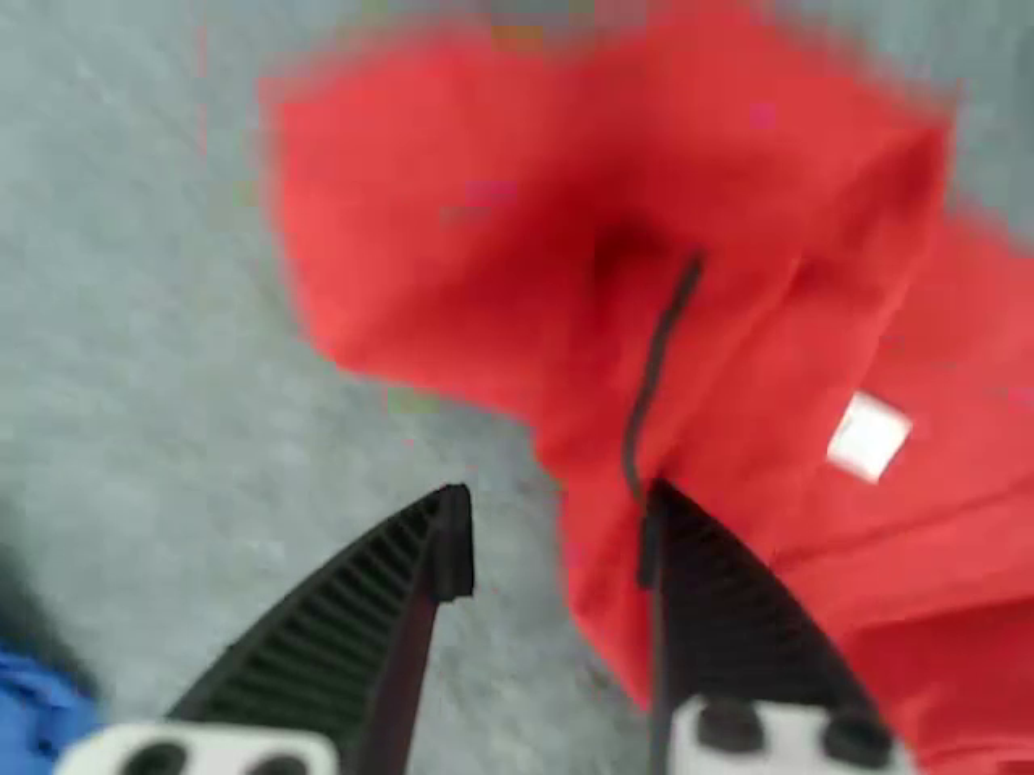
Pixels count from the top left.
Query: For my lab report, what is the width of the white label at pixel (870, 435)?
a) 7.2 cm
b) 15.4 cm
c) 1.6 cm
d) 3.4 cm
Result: c
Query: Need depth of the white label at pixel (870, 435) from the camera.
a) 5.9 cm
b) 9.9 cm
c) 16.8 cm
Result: c
